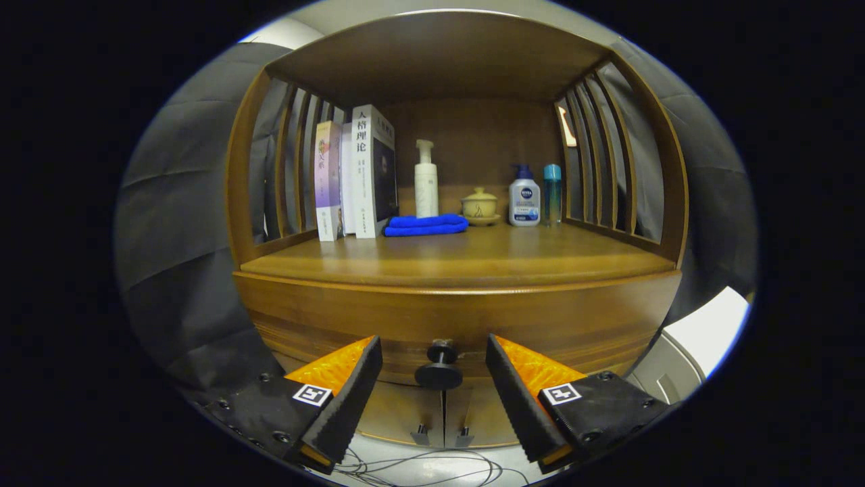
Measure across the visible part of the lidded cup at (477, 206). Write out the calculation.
Actual span ≈ 6.6 cm
Edges: (461, 209), (496, 204)
Span in pixels = √((496 - 461)² + (209 - 204)²) = 35 px
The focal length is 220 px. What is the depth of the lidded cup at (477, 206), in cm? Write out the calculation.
Distance from the camera = focal length × actual span / span in pixels = 220 × 6.6 / 35 = 41.5 cm
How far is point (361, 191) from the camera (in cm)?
32.4
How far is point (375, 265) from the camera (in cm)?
20.4
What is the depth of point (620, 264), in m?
0.17
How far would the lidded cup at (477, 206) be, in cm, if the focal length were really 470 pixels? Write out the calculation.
Distance from the camera = focal length × actual span / span in pixels = 470 × 6.6 / 35 = 88.6 cm
